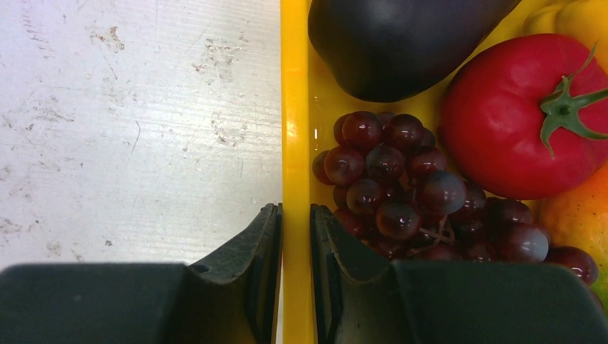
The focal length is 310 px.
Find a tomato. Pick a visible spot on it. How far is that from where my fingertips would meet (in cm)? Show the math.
Where the fingertips would meet: pixel (295, 209), depth ≈ 14.9 cm
Tomato: pixel (522, 141), depth ≈ 13.9 cm
Forward = object depth - fingertip depth = 13.9 - 14.9 = -1.0 cm
Right of the fingertips ≈ 10.2 cm
Down from the fingertips ≈ -3.2 cm
Distance = √(forward² + right² + down²) = √((-1.0)² + 10.2² + (-3.2)²) = 10.7 cm
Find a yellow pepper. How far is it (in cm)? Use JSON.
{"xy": [575, 18], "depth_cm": 15.1}
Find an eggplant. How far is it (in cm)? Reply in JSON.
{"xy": [391, 44], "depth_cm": 13.2}
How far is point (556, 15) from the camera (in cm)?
16.1
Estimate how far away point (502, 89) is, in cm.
14.2
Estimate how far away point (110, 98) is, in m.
0.19
